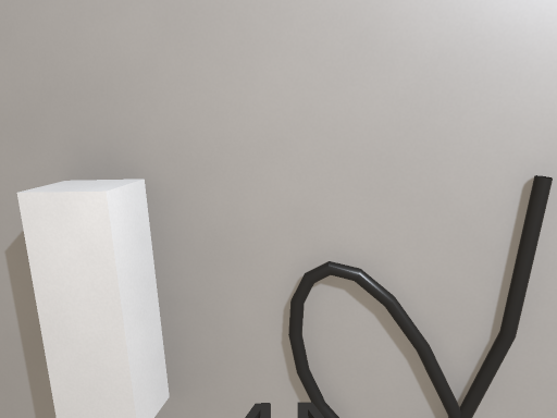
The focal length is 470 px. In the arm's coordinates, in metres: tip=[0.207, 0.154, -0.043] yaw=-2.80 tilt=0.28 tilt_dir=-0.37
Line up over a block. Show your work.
Block: pixel (96, 296)
Spot straight below the gripper: (304, 347)
Gap right in the picture: about -0.059 m
Gap up in the picture: about 0.021 m
Picture right, in the arm's axes = (cos(yaw), sin(yaw)) = (cos(-2.80), sin(-2.80)) = (-0.942, -0.335)
Picture up, in the arm's axes = (-sin(yaw), cos(yaw)) = (0.335, -0.942)
Move = gap right * picture right + gap up * picture up = -0.059 * (-0.942, -0.335) + 0.021 * (0.335, -0.942) = (0.063, 0.000) m
Target = tip + move = (0.207, 0.154) + (0.063, 0.000) = (0.270, 0.154) m
Length of the move = sqrt(0.063^2 + 0.000^2) = 0.063 m
Lined up already (within 0.02 m)? 0.063 >= 0.02, so no
